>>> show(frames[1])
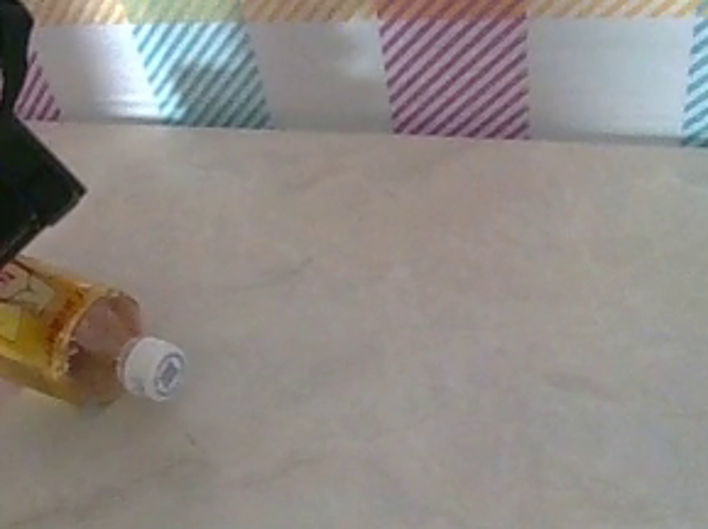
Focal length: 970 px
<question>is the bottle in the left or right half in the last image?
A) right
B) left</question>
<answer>B</answer>
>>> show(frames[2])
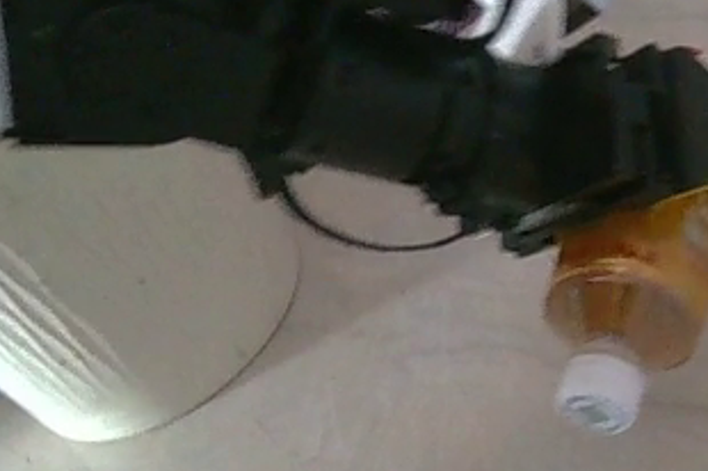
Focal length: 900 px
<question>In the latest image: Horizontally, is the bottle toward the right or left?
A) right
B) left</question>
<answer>A</answer>
